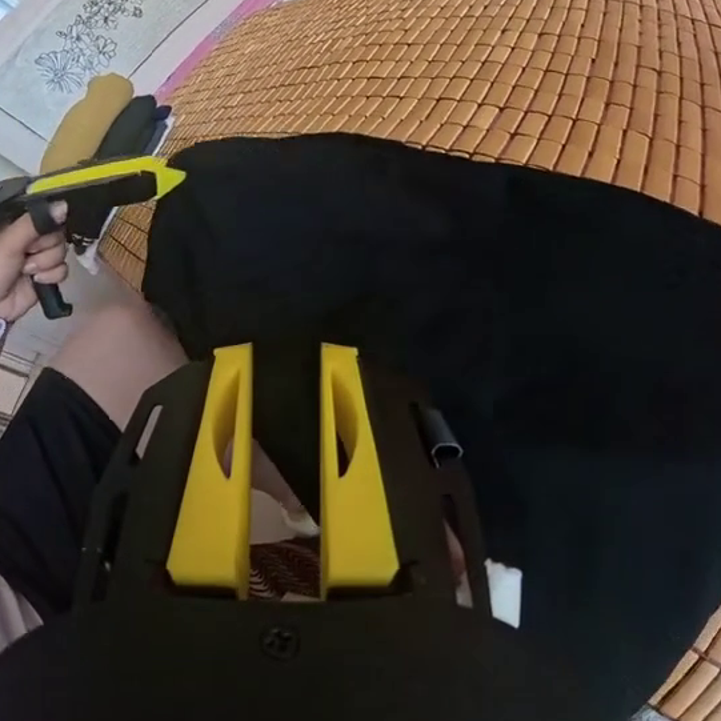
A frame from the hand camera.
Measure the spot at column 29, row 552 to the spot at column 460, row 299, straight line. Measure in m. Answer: It comes to 0.427 m.
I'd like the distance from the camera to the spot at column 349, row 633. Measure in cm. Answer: About 4.7 cm from the camera.
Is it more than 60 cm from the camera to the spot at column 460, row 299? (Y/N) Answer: N.
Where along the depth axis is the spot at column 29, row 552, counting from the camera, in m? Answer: Around 0.226 m.
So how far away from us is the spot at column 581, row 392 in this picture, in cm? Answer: About 21.0 cm from the camera.
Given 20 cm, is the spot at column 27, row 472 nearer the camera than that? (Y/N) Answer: N.
